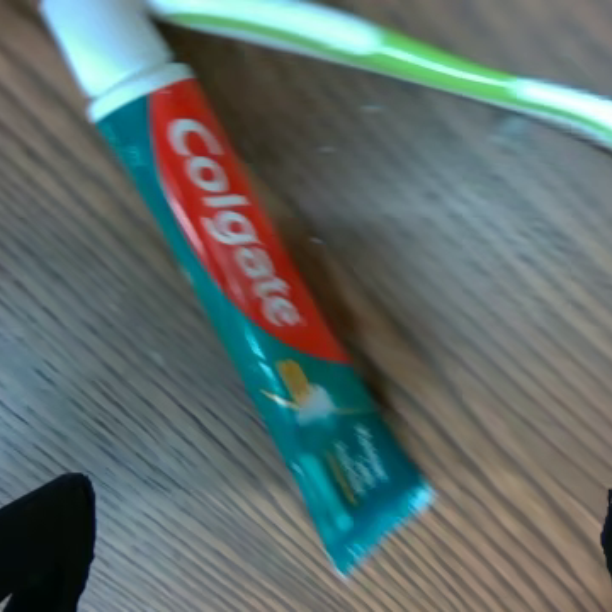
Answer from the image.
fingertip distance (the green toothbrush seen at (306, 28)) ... 0.10 m.
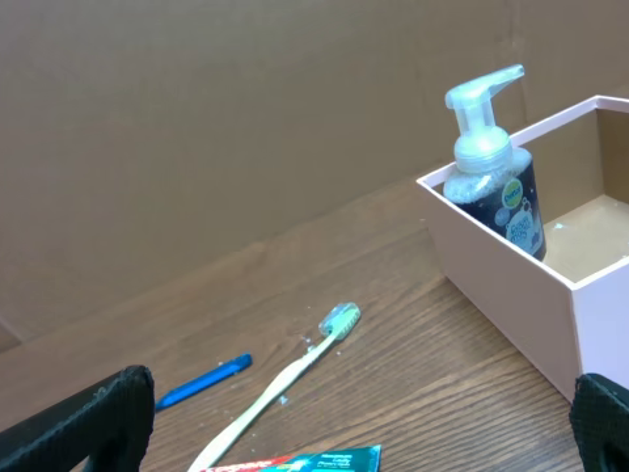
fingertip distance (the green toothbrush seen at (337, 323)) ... 0.29 m.
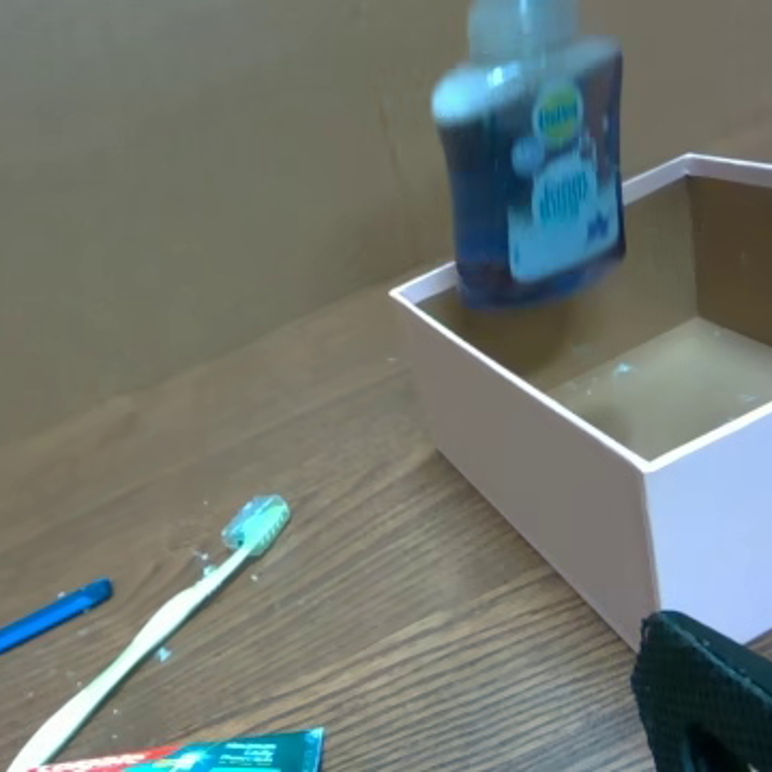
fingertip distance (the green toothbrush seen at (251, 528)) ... 0.29 m.
